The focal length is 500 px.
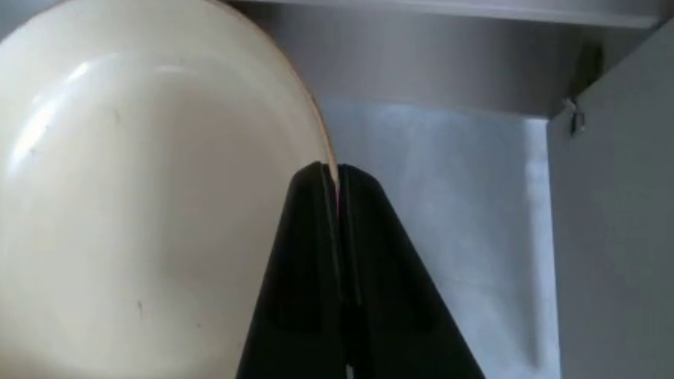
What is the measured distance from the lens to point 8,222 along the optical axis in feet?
0.604

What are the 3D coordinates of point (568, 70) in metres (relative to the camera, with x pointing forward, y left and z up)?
(0.655, -0.294, 0.152)

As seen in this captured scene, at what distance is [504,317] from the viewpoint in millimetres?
742

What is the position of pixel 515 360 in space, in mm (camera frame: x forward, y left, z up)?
(744, -261, -251)

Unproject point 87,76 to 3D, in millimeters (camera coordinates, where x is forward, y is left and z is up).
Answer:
(186, 97, 44)

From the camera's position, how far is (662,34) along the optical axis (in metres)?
0.396

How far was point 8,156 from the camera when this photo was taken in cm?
18.6

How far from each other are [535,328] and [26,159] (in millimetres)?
715

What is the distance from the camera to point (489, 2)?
40.6cm

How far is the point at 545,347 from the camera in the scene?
735mm

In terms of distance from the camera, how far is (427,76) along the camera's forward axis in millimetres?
691

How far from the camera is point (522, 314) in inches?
28.99

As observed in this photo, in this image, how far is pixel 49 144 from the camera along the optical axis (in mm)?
189
